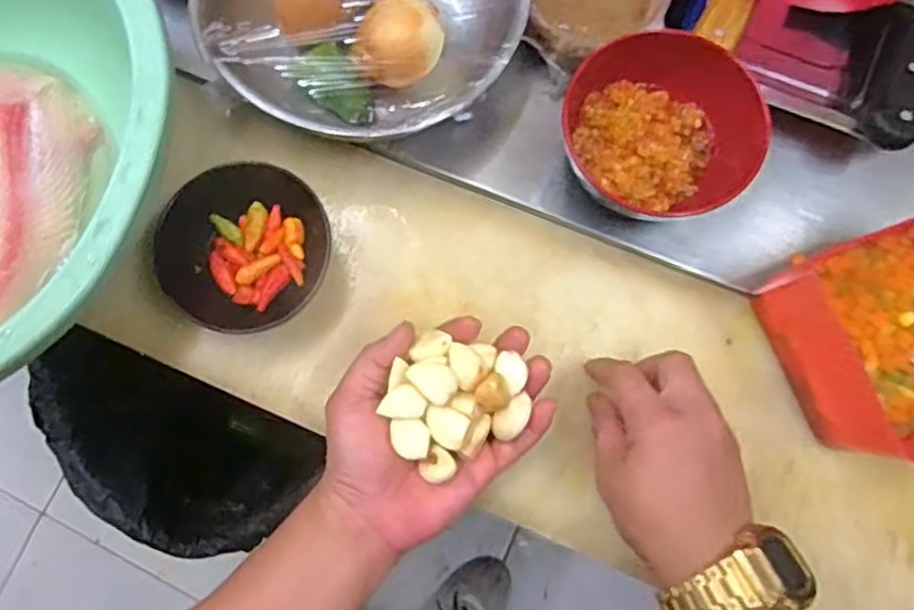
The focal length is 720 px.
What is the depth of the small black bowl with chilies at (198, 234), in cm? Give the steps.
Edges: (149, 248), (330, 247)
Real size ≈ 12.2 cm
Size in pixels = √((330 − 149)² + (248 − 247)²) = 181 px
Distance from the camera = focal length × real size / size in pixels = 720 × 12.2 / 181 = 48.5 cm
